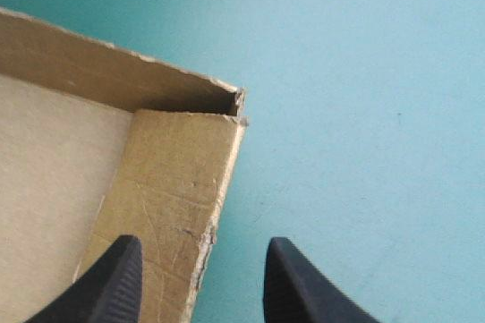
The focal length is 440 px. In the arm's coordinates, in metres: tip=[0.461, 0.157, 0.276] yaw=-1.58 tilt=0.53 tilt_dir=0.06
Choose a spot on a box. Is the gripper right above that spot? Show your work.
Box: pixel (60, 141)
Going straight down, the gripper lands at: (207, 242)
Offset right in the image ≈ -0.103 m
Offset up in the image ≈ 0.067 m
Image right, in the arm's axes = (cos(yaw), sin(yaw)) = (cos(-1.58), sin(-1.58)) = (-0.009, -1.000)
Image up, in the arm's axes = (-sin(yaw), cos(yaw)) = (1.000, -0.009)
Move = offset right · image right + offset up · image up = -0.103 · (-0.009, -1.000) + 0.067 · (1.000, -0.009) = (0.068, 0.102) m
Target = tip + move = (0.461, 0.157) + (0.068, 0.102) = (0.529, 0.259) m
Distance to move = √(0.068² + 0.102²) = 0.123 m
Lined up (within 0.02 m)? 0.123 ≥ 0.02, so no
